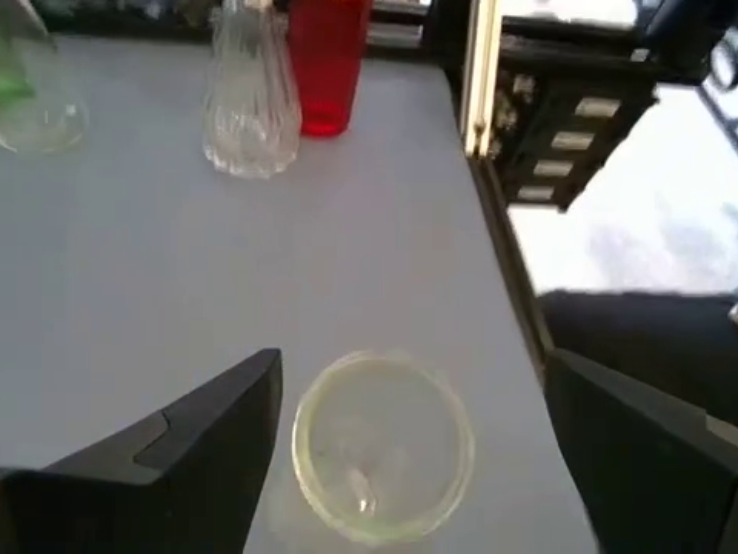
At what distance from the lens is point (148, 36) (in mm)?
394

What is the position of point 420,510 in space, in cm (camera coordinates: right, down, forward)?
(2.6, 11.8, 25.0)

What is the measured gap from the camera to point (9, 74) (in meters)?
0.319

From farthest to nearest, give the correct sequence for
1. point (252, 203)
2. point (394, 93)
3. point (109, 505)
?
point (394, 93), point (252, 203), point (109, 505)

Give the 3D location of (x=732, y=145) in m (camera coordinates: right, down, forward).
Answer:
(1.452, -0.525, 1.983)

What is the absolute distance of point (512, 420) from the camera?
286 mm

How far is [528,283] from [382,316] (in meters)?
0.106

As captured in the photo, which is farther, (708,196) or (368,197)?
(708,196)

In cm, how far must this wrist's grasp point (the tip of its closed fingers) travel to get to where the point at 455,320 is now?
21.0

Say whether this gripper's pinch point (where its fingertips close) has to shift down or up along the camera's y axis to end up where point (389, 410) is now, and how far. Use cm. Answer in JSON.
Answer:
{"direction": "down", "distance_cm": 5.4}

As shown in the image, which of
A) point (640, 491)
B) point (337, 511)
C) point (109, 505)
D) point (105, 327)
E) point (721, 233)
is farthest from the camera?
point (721, 233)

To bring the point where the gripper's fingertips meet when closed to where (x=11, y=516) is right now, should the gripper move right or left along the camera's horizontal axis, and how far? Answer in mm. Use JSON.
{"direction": "left", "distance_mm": 36}

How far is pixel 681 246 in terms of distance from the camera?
161.0 centimetres

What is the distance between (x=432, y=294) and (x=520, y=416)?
90mm

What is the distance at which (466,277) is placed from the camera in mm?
333

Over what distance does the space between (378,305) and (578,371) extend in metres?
0.219

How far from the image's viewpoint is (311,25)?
11.85 inches

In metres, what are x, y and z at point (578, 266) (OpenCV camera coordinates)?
(0.621, -0.029, 1.476)

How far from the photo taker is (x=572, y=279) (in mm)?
1447

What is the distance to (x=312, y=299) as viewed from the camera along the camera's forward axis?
30.3cm

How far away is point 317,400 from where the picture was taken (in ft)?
0.884

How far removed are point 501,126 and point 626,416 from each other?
501mm

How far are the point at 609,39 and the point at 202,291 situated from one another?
46.7 cm

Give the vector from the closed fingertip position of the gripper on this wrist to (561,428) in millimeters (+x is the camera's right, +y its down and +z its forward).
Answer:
(29, 10, -12)

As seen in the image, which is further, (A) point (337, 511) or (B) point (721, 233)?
(B) point (721, 233)

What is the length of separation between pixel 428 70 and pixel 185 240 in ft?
0.886

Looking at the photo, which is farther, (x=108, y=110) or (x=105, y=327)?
(x=108, y=110)
